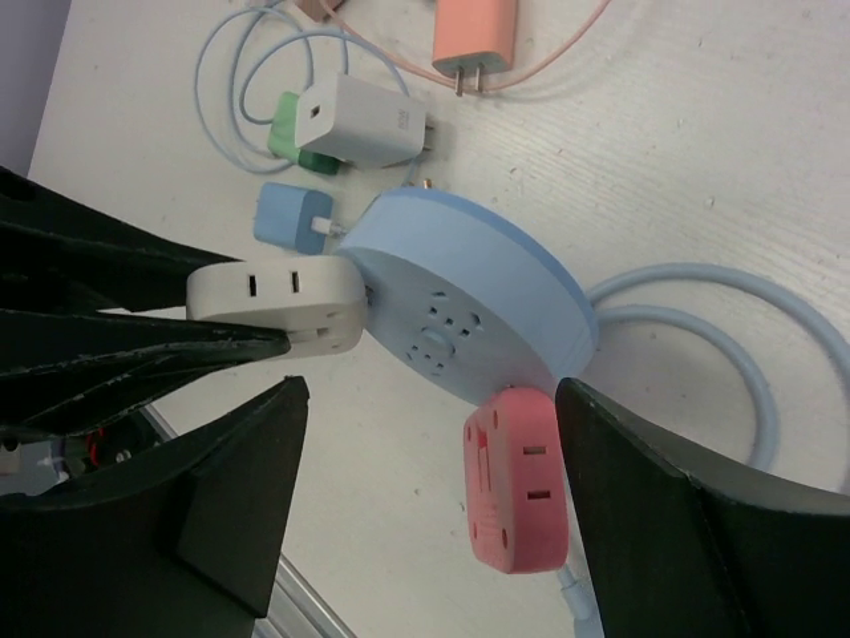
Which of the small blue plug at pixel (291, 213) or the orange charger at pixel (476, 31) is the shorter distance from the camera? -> Of the small blue plug at pixel (291, 213) and the orange charger at pixel (476, 31), nearest the camera position is the orange charger.
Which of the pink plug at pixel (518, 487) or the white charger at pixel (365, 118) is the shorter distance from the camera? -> Of the pink plug at pixel (518, 487) and the white charger at pixel (365, 118), nearest the camera position is the pink plug.
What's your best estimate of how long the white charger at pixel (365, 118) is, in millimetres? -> A ruler laid along the white charger at pixel (365, 118) would read about 75 millimetres.
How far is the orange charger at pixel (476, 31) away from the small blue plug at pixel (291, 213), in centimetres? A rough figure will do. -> The orange charger at pixel (476, 31) and the small blue plug at pixel (291, 213) sit about 15 centimetres from each other.
